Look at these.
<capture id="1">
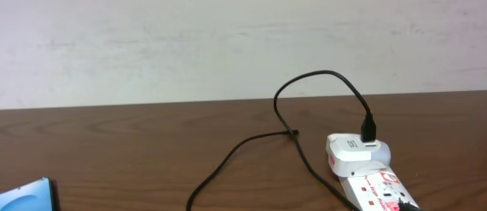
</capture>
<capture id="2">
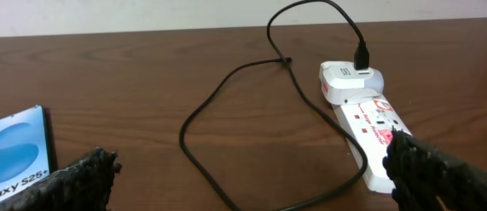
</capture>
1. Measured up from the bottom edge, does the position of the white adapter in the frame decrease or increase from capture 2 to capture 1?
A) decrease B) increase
A)
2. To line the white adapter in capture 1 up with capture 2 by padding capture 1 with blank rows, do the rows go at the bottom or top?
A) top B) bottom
B)
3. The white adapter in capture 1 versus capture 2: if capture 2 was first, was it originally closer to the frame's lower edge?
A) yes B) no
B)
